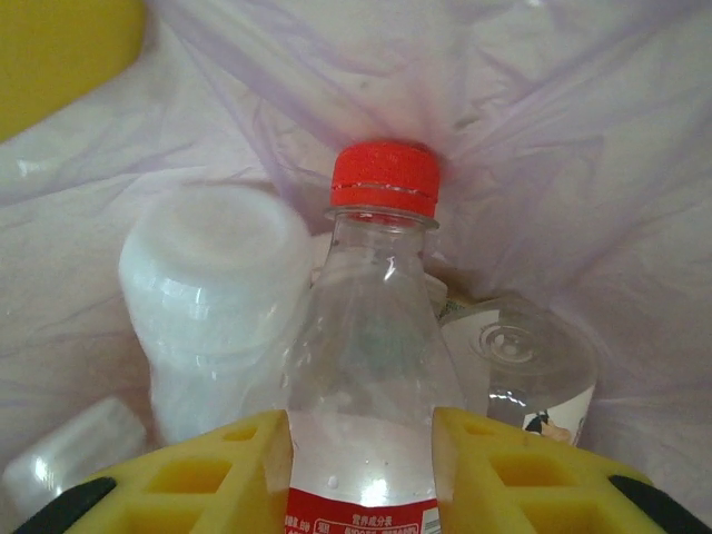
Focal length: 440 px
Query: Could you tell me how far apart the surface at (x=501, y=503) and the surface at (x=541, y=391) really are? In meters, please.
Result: 0.124 m
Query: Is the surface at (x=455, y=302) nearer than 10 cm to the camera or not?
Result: Nope
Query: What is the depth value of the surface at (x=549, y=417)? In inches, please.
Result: 6.5 in
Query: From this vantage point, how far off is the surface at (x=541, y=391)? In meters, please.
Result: 0.168 m
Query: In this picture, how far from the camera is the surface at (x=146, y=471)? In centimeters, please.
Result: 6.7 cm
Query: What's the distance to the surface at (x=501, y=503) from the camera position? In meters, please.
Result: 0.057 m
